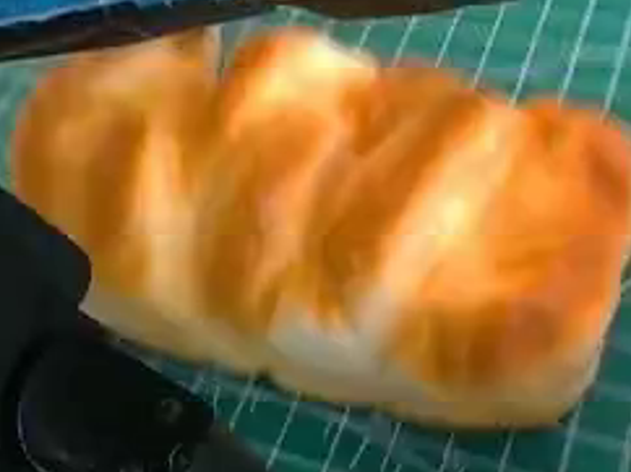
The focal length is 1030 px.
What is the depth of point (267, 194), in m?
0.164
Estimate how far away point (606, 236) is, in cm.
15.6
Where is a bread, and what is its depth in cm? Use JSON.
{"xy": [348, 228], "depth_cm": 15.7}
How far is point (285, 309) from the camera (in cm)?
16.0
